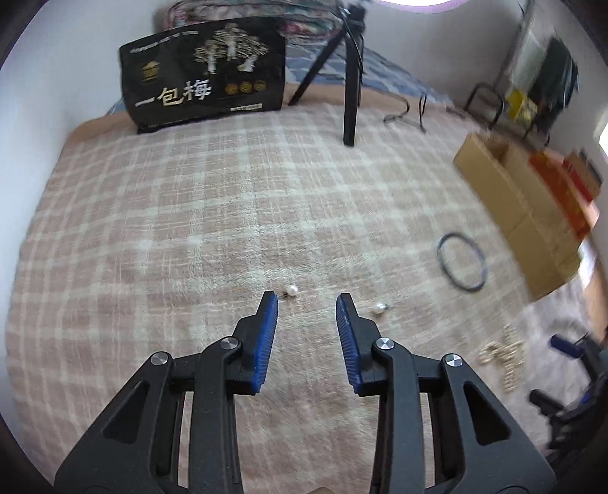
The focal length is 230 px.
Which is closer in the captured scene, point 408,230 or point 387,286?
point 387,286

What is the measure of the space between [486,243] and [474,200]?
75 mm

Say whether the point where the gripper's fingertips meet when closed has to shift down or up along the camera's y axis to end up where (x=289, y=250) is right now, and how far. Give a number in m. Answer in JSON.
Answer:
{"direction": "up", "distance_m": 0.026}

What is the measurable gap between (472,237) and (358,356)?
0.238 metres

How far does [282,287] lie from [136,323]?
11.9 centimetres

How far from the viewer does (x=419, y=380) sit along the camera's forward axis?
0.062 metres

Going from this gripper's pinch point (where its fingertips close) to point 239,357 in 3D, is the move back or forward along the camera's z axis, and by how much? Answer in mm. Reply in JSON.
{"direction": "back", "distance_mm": 57}

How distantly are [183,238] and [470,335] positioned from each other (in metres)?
0.270

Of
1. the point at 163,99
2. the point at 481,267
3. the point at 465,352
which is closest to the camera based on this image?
the point at 465,352

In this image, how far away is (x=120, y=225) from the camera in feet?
0.576

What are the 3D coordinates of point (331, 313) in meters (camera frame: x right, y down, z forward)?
(0.019, 0.053, 0.165)

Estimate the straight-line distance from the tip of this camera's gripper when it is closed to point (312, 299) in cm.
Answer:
4.0

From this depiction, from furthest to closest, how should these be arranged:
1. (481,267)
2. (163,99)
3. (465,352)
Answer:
1. (163,99)
2. (481,267)
3. (465,352)

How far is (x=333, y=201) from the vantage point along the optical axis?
0.223 meters

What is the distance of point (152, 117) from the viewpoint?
24.8cm

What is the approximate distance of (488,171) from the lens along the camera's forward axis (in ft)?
0.775

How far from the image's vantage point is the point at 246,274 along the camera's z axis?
17.3 cm

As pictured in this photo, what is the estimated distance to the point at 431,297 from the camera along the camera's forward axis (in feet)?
0.588

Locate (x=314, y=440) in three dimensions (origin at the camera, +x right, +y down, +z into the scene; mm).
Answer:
(7, 132, 113)

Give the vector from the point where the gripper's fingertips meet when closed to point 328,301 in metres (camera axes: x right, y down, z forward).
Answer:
(0.018, 0.011, 0.039)

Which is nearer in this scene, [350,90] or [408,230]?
[408,230]

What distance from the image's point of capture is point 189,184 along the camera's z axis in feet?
0.702

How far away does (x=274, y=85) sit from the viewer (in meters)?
0.280

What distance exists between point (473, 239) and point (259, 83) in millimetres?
342

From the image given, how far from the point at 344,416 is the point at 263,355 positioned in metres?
0.099

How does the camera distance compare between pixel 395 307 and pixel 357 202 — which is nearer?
pixel 395 307

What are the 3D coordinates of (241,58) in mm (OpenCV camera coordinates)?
(-84, -243, 236)
